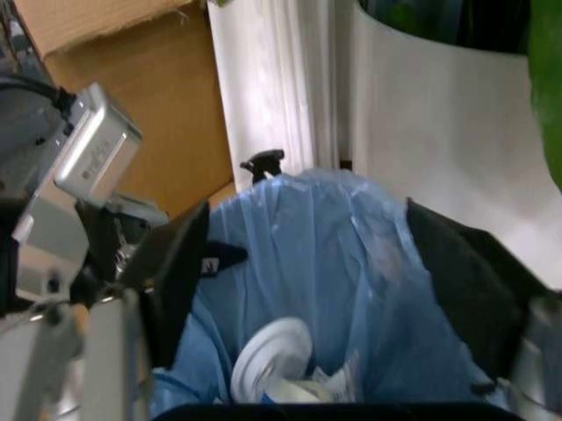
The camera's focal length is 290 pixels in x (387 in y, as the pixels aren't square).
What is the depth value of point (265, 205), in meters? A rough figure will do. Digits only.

0.21

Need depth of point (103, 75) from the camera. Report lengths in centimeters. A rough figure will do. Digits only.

56

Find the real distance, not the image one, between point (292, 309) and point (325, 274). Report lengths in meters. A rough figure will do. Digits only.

0.04

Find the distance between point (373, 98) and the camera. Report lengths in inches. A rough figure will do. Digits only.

13

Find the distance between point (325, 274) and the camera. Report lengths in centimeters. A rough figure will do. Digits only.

24

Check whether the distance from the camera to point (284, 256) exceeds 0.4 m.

No.

